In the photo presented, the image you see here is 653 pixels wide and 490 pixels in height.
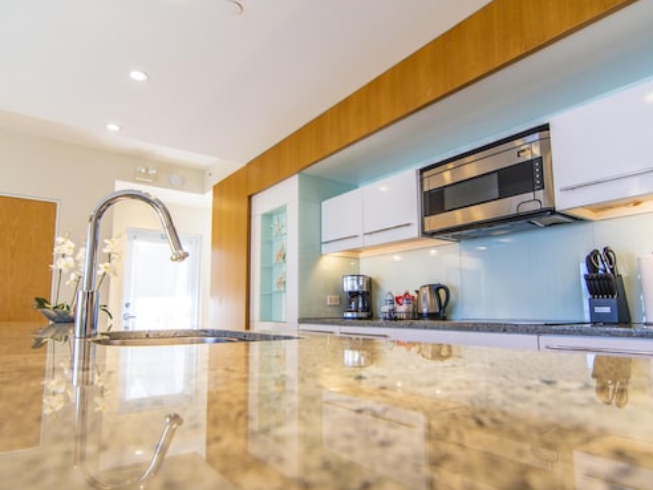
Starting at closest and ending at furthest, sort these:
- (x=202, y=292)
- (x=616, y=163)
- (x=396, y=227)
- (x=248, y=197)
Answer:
1. (x=616, y=163)
2. (x=396, y=227)
3. (x=248, y=197)
4. (x=202, y=292)

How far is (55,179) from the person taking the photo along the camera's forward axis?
3.88 metres

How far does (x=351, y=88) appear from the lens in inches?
97.6

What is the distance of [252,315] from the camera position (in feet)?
11.1

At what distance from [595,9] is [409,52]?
33.6 inches

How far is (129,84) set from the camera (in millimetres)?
2459

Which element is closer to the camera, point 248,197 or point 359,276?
point 359,276

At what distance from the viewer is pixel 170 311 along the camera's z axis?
527 cm

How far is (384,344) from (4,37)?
7.88 feet

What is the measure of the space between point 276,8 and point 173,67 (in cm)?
75

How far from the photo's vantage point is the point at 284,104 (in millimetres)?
2646

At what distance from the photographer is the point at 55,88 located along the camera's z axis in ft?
8.15

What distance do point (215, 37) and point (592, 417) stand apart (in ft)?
7.28

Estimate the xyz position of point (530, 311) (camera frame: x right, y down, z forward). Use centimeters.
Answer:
(104, 34, 216)

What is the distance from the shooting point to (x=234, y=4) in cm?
183

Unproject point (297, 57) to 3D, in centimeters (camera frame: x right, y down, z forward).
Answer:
(-15, -96, 219)

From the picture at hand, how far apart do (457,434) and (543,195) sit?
6.04ft

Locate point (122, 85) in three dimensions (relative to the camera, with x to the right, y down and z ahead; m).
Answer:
(-1.20, -0.93, 2.47)

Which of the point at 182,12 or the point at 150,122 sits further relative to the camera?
the point at 150,122

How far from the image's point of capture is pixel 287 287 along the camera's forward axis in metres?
3.00

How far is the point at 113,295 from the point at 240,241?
215 centimetres

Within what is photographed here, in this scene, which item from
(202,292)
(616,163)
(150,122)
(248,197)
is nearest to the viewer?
(616,163)

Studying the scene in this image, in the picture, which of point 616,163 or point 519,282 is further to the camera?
point 519,282
